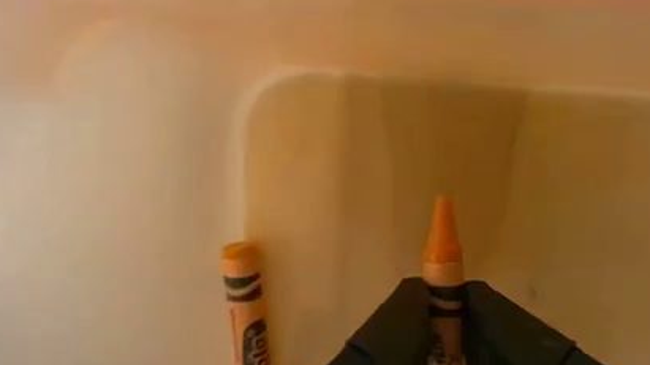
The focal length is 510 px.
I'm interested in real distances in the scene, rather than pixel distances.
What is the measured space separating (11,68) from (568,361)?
147 millimetres

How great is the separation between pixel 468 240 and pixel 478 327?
0.111 feet

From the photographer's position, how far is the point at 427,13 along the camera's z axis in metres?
0.112

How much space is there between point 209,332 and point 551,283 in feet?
0.299

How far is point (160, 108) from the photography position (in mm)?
135

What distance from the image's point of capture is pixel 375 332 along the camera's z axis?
7.7 centimetres

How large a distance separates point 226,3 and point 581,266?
0.102 meters

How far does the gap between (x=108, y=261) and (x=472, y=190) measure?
0.328 feet

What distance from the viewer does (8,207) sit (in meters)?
0.153

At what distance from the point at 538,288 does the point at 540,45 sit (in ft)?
0.180

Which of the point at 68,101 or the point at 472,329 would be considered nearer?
the point at 472,329

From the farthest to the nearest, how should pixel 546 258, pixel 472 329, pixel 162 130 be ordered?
pixel 162 130 > pixel 546 258 > pixel 472 329

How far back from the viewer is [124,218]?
144mm

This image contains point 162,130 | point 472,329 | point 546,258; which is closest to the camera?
point 472,329

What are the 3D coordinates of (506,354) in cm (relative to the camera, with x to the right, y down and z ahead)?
(2.6, 2.5, 7.0)

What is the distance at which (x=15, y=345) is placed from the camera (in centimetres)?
16.3

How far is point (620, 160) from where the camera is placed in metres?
0.104

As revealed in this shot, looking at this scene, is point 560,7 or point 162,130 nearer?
point 560,7

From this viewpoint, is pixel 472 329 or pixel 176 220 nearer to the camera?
pixel 472 329

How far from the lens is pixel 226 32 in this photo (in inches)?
4.97

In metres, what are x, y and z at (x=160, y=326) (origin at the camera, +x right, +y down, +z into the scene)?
(-0.045, 0.040, 0.147)

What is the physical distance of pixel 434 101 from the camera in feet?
0.372

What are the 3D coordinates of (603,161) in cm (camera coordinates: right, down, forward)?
(6.1, -0.5, 10.5)
